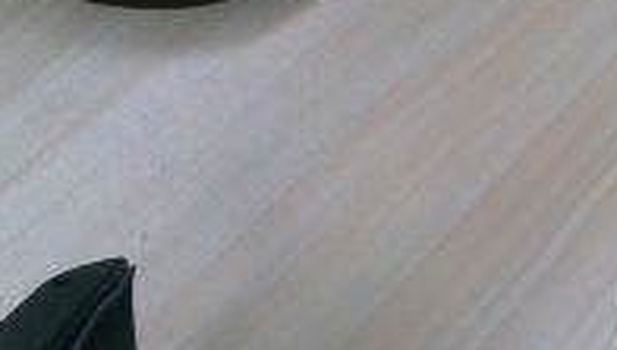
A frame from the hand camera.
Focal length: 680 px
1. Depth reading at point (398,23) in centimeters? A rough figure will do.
20cm
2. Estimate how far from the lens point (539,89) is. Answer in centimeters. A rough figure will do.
20cm
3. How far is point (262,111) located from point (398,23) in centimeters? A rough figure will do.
5cm
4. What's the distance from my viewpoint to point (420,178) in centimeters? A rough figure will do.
19cm
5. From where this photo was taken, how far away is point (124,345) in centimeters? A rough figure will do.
9cm
